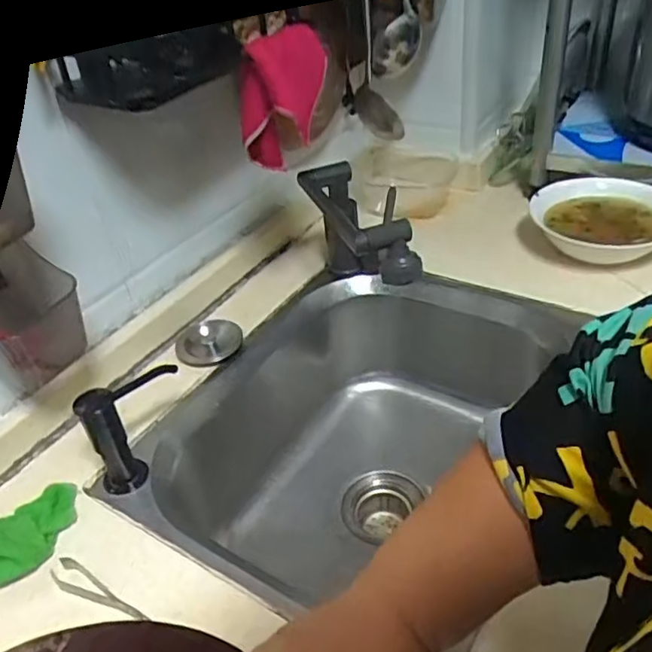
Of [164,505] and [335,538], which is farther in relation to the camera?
[335,538]

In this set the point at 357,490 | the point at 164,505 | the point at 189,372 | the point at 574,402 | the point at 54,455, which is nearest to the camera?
the point at 574,402

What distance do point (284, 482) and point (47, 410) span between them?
329mm

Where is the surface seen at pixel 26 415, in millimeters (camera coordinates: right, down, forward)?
(-330, 98, 664)

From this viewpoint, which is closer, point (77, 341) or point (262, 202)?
point (77, 341)

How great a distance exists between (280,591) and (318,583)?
22.2cm

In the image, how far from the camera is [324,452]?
0.876 meters

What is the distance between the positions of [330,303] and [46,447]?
0.428 m

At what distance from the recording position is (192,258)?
0.872 m

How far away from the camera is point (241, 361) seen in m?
0.792

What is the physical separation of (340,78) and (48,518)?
0.780 m

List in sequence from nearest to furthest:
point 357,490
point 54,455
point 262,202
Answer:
point 54,455 < point 357,490 < point 262,202

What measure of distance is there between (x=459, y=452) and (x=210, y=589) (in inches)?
18.25

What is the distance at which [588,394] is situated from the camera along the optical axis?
33.5cm

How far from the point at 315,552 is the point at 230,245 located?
1.495 feet

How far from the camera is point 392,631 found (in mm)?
330

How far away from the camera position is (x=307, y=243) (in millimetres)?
1002

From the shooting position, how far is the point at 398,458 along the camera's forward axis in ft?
2.888

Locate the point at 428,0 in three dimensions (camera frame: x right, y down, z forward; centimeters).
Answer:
(14.8, -47.3, 87.4)

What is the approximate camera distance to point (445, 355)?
0.920 meters

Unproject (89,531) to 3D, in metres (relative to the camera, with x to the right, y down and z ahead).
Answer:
(-0.226, 0.197, 0.576)

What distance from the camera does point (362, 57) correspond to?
0.894m

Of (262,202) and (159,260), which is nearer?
(159,260)
